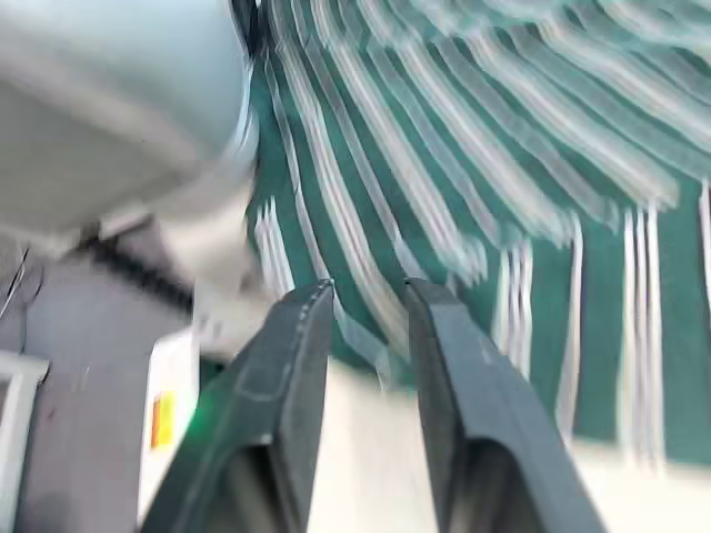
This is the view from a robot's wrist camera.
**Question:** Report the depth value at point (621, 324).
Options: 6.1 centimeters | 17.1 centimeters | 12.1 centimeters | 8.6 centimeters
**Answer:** 12.1 centimeters

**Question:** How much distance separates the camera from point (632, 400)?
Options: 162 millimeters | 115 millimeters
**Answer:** 115 millimeters

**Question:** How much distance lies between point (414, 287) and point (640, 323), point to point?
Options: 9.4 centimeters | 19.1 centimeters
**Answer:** 9.4 centimeters

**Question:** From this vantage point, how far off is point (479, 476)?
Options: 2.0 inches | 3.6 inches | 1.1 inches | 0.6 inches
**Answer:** 2.0 inches

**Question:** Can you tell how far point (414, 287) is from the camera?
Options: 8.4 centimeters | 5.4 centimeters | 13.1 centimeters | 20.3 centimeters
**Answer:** 8.4 centimeters

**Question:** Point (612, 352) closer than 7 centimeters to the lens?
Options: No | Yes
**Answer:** No

